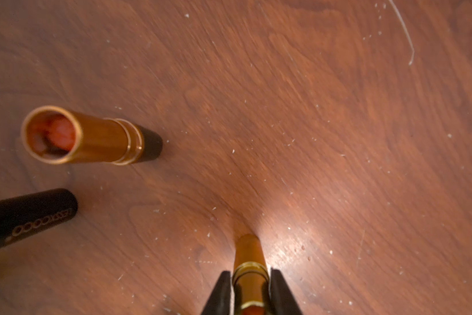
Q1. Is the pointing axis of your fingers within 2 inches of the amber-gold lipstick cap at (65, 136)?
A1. No.

